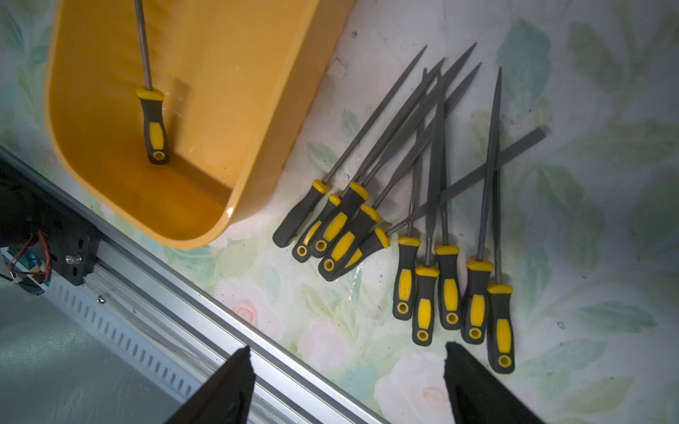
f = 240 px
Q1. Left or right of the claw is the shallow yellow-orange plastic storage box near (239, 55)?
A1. Left

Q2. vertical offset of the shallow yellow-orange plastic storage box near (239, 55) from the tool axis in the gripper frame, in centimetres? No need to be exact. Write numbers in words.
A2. Eleven centimetres up

